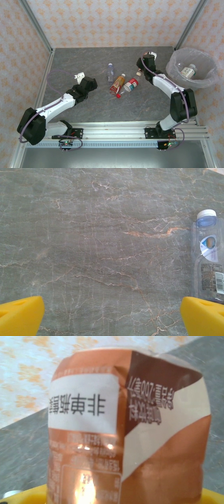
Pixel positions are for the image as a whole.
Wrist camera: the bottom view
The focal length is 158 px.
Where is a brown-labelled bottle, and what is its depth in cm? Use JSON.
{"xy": [125, 431], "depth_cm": 5.0}
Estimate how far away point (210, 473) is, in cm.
22.9
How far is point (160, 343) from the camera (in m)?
0.37
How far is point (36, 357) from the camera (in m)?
0.34
